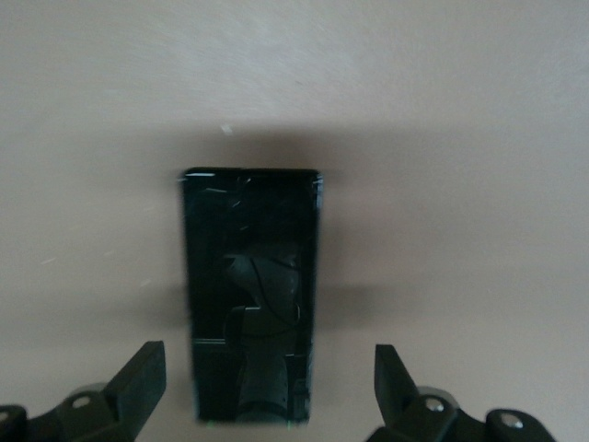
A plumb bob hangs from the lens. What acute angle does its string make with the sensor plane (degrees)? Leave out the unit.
73

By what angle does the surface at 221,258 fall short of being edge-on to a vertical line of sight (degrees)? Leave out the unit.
86

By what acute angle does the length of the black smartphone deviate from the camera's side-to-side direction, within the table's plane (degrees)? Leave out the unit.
88

